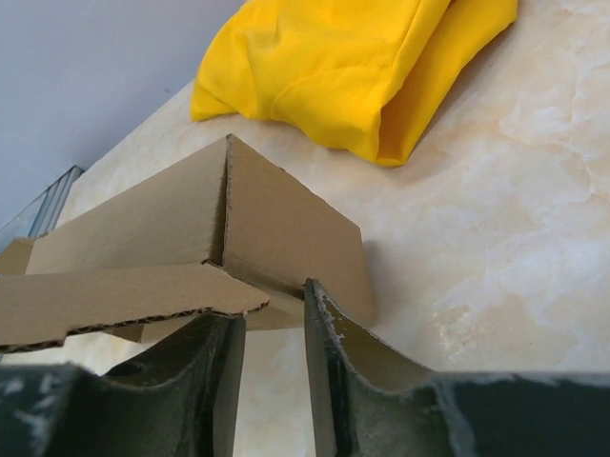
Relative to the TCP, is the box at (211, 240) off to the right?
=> no
